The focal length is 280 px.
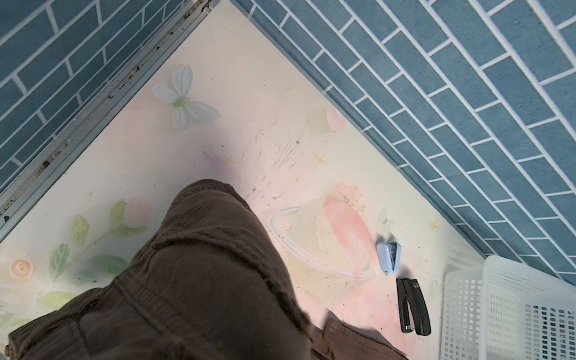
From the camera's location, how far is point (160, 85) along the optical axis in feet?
1.49

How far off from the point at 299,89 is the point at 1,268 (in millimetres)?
569

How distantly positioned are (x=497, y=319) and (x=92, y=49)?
1001mm

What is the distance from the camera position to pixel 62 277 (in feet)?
1.07

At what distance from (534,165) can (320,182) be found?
0.36 meters

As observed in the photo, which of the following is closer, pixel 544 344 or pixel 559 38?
pixel 559 38

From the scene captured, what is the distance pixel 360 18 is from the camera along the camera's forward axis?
517 millimetres

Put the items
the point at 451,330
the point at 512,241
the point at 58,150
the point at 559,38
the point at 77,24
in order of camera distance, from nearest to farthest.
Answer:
the point at 77,24 < the point at 58,150 < the point at 559,38 < the point at 451,330 < the point at 512,241

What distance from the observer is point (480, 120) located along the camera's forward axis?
55.8cm

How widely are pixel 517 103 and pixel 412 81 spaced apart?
0.15 m

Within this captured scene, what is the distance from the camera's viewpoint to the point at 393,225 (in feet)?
2.16

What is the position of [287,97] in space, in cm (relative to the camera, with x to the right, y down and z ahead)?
(-0.9, -15.2, 58.1)

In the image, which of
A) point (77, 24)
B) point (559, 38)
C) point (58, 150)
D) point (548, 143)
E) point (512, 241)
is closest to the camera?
point (77, 24)

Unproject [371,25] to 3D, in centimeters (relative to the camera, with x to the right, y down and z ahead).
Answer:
(13.1, -23.7, 51.6)

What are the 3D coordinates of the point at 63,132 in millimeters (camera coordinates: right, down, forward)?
(-366, -73, 401)

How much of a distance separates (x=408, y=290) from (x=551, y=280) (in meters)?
0.34

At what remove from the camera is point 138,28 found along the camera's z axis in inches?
17.42

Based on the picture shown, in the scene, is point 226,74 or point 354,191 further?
point 354,191

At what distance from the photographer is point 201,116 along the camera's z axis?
0.48 m

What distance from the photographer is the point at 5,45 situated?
0.743 ft

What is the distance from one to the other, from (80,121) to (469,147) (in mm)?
710

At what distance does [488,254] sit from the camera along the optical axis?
0.82 metres

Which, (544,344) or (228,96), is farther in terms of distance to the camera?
(544,344)
